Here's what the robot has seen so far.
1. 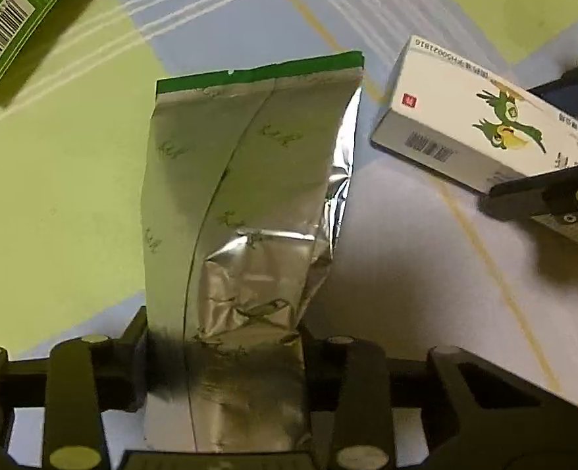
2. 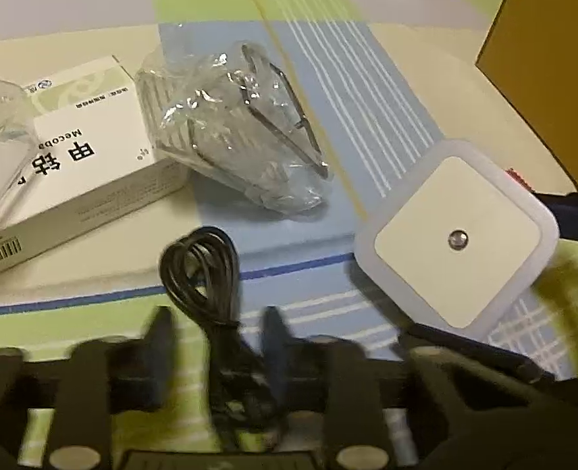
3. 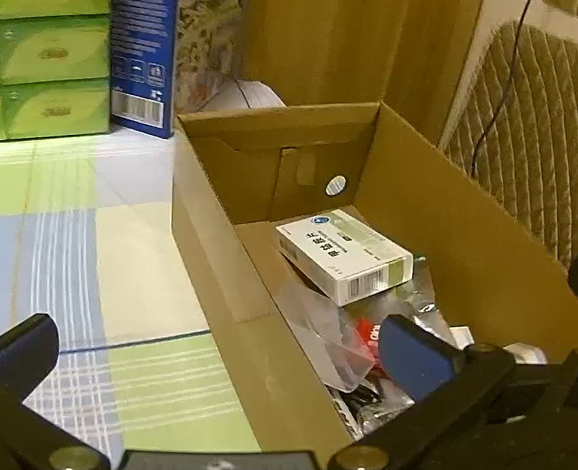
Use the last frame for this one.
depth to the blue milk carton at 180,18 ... 0.49 m.
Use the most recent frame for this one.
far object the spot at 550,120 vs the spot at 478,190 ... The spot at 550,120.
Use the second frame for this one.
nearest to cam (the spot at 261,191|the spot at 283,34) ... The spot at 261,191.
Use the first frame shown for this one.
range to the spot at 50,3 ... 0.17 m.
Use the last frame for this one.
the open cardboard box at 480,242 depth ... 0.37 m.
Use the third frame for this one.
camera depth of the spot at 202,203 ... 0.33 m.
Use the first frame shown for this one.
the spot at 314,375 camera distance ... 0.10 m.
